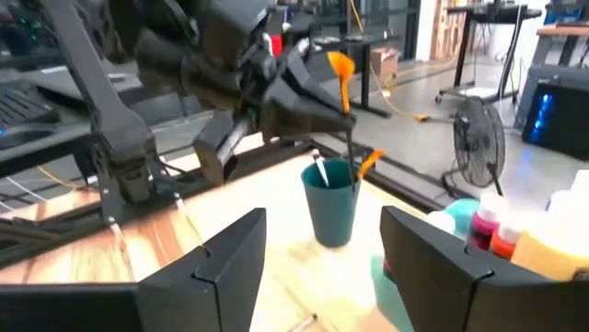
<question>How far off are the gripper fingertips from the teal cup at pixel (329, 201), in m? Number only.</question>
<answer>0.271</answer>
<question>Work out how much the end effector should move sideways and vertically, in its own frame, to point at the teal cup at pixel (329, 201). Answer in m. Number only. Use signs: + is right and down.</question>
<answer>[0.026, 0.118]</answer>
